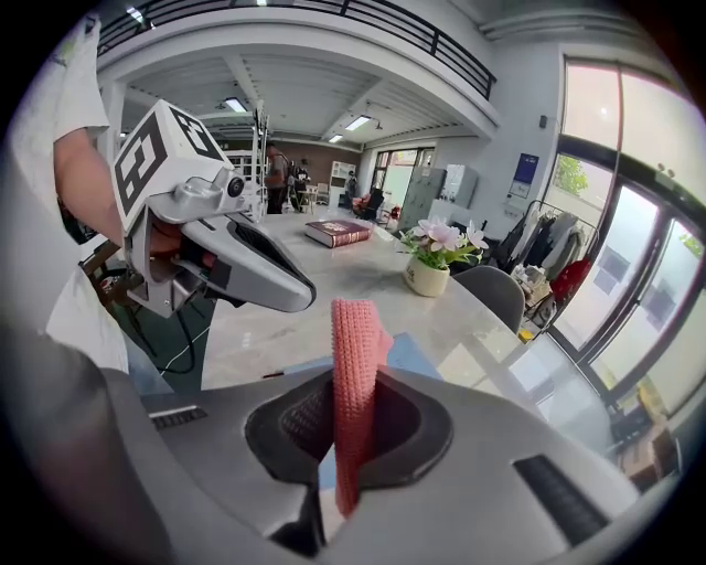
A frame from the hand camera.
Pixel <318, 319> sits 29.1 cm from the camera.
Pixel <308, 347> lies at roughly 24.0 cm from the camera.
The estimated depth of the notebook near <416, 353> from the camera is 25.5 cm.
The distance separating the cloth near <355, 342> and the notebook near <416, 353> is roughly 22.4 cm.
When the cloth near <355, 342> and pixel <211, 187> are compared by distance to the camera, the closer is the cloth near <355, 342>.
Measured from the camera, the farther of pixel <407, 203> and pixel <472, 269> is pixel <407, 203>.
